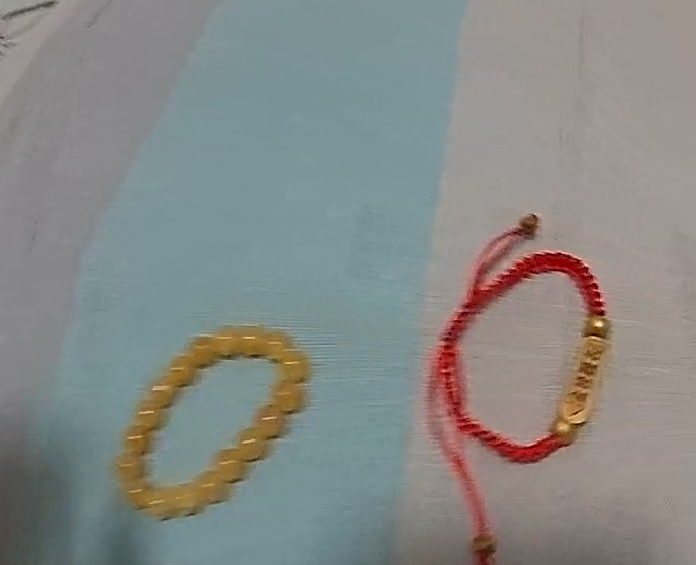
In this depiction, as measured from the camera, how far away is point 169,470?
200 mm

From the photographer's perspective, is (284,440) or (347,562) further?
(284,440)

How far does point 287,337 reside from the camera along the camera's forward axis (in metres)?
0.21

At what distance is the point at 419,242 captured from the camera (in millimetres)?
224

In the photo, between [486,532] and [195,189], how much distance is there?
18.3 cm

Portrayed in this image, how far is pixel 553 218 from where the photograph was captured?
0.22m

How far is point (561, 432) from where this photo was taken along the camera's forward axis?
17.2 cm

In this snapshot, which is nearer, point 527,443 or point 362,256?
point 527,443

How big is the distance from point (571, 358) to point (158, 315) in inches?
5.90

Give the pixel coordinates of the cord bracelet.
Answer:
(527, 357)

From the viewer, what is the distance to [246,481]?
0.627 ft

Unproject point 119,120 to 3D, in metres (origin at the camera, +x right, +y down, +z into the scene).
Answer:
(-0.120, -0.088, 0.313)

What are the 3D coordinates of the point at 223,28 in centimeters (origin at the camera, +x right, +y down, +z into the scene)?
(-7.4, -14.7, 34.0)

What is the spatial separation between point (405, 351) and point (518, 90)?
135 mm

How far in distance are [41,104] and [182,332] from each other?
221 millimetres

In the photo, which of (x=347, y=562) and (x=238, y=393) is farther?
(x=238, y=393)

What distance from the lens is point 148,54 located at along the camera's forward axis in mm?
344

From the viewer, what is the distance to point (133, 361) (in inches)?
8.90
